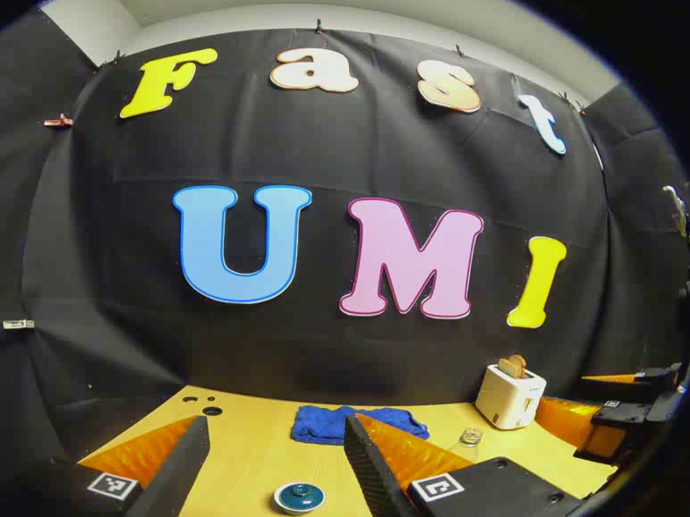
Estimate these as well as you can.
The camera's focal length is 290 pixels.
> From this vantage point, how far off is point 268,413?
68.3 centimeters
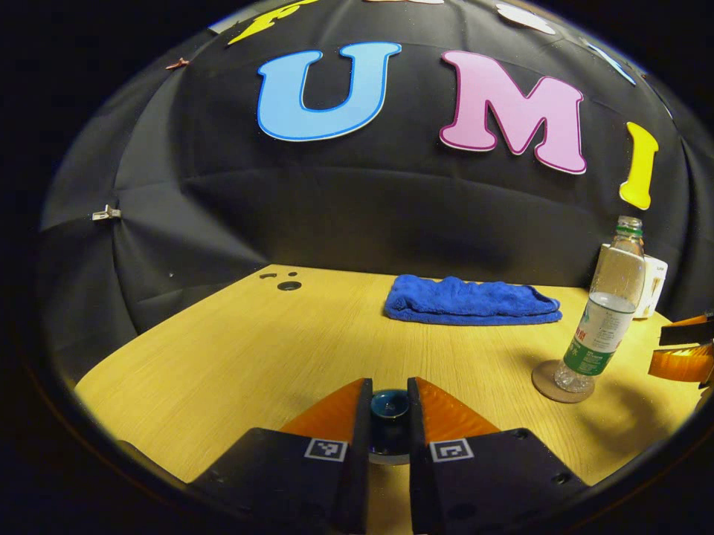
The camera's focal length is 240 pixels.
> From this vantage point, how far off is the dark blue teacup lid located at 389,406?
11.0 centimeters
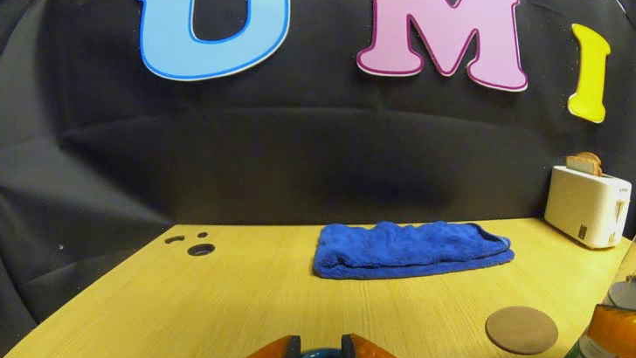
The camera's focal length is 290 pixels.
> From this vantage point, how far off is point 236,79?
46.7 centimeters
